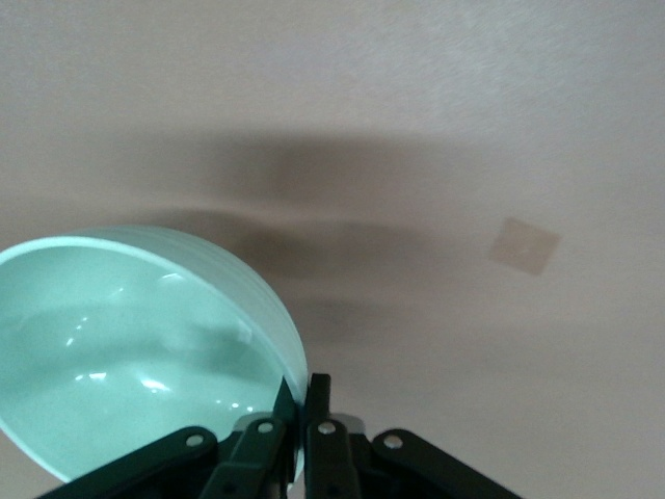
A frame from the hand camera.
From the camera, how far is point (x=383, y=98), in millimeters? Somewhere near 188 millimeters.
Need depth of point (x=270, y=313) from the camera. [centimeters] 14.2 centimeters from the camera.
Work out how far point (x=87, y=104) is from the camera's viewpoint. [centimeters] The depth is 20.3 centimeters.
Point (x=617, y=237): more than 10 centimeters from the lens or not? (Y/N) Y
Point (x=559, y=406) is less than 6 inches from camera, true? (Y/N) N
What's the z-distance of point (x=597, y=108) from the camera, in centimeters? I'd estimate 17.9 centimeters.
